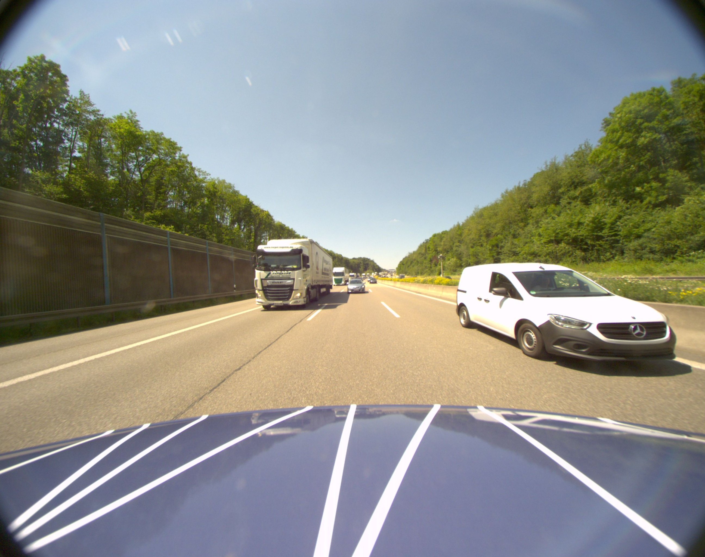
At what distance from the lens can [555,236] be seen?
41.8 m

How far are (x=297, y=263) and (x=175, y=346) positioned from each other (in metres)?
7.58

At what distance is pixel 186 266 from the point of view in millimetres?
17082

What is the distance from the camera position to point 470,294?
21.3ft

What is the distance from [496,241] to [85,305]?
6783 centimetres

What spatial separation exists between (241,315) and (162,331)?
3.76 metres

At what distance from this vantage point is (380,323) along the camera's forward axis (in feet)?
29.3

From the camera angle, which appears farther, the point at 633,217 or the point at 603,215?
the point at 603,215

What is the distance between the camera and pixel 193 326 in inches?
372

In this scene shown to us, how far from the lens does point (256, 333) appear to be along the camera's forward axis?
26.0ft

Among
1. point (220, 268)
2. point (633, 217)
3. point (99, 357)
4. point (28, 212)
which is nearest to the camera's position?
point (99, 357)

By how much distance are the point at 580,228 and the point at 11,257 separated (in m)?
53.2

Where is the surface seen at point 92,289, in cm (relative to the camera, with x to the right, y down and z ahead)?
(-1154, 37, 1091)

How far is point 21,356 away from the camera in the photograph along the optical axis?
6.15m

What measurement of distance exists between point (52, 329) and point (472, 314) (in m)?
13.6

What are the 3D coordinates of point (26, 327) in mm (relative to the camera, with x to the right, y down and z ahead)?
(-10121, 1418, 7658)

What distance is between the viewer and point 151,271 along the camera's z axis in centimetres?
1415

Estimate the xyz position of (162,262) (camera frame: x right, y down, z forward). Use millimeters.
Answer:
(-11587, -1157, 14959)

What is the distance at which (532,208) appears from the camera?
57204mm

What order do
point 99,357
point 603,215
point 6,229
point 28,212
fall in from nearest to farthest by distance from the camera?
1. point 99,357
2. point 6,229
3. point 28,212
4. point 603,215

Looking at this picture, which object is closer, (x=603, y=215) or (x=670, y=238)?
(x=670, y=238)

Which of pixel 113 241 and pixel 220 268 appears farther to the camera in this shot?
pixel 220 268

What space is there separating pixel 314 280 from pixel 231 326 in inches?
270
